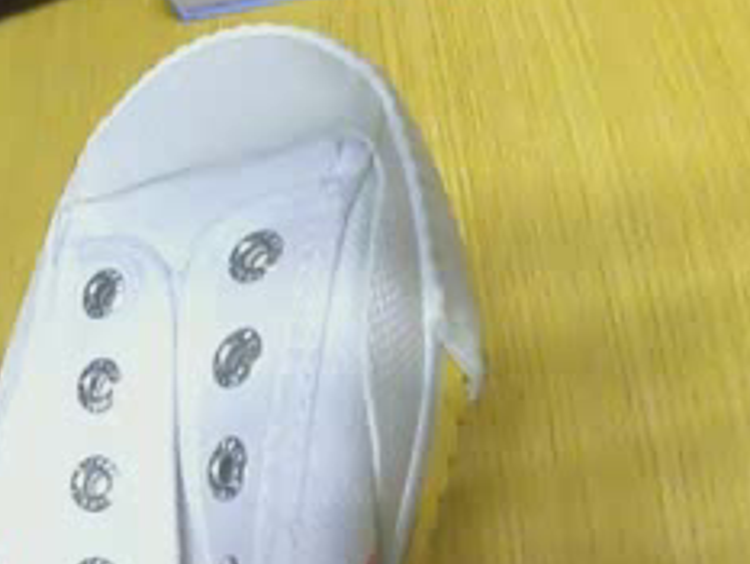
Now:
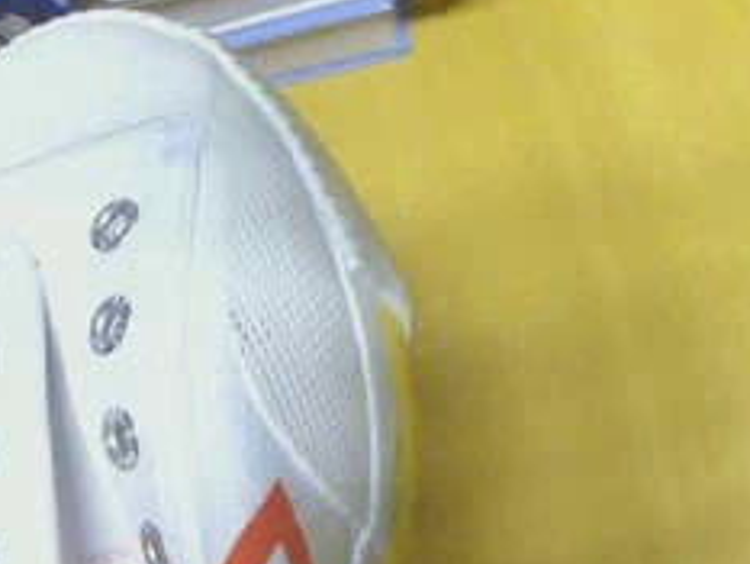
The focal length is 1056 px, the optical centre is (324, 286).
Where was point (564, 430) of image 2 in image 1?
[742, 333]
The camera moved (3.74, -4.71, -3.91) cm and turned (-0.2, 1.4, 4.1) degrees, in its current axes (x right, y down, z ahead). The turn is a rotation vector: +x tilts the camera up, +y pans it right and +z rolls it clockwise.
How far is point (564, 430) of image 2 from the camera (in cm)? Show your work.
In image 1: (742, 333)
Lens distortion: too large to triangulate
Depth by eye ≈ 33.1 cm
